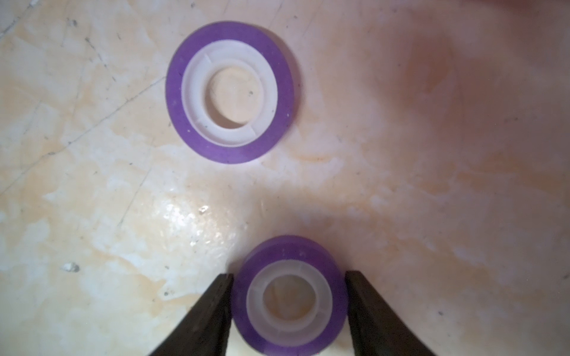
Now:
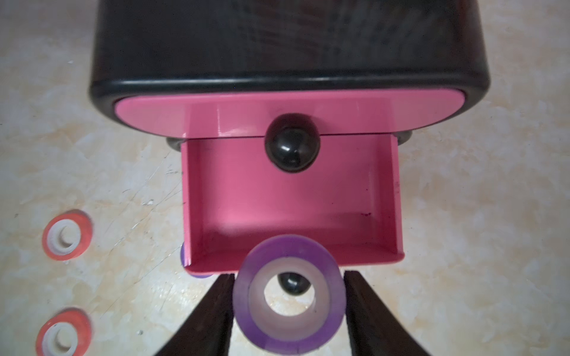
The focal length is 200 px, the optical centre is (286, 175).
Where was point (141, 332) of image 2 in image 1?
[74, 267]
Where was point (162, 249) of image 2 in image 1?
[119, 77]
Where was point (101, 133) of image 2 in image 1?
out of view
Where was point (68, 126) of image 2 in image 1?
out of view
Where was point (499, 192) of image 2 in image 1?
out of view
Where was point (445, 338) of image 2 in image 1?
out of view
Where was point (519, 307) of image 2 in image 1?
out of view
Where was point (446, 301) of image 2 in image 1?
out of view
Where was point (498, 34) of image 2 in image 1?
out of view
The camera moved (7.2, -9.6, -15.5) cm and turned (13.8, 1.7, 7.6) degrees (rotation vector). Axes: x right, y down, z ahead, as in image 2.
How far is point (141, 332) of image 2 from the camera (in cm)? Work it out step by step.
Match in image 1: (74, 267)
Lens distortion: small, but non-square pixels can throw off triangulation
Estimated depth ≈ 23.7 cm
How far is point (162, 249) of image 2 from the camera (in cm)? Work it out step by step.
Match in image 1: (119, 77)
Lens distortion: small, but non-square pixels can throw off triangulation
Estimated depth ≈ 25.1 cm
